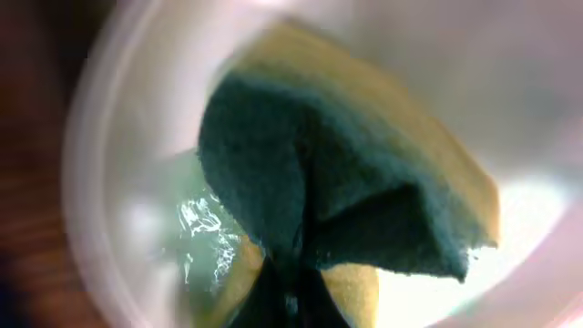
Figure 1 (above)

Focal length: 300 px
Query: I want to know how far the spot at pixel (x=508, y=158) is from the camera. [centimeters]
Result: 11.8
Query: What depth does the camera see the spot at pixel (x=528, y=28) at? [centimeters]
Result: 9.9
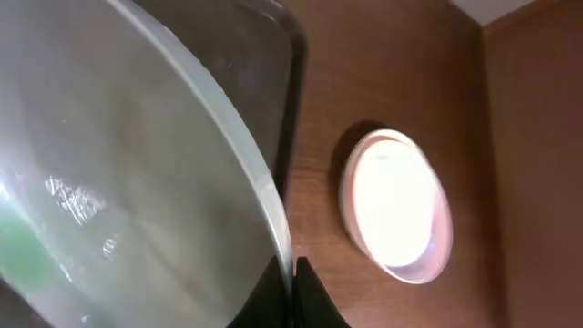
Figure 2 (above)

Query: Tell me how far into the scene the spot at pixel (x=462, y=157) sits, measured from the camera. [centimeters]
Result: 54.6
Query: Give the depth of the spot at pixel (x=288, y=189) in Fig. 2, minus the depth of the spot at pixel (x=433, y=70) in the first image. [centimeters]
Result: 22.8
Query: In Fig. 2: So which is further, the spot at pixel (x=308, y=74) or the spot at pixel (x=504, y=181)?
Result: spot at pixel (x=504, y=181)
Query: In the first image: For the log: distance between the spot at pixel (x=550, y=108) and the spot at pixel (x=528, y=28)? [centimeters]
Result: 3.4
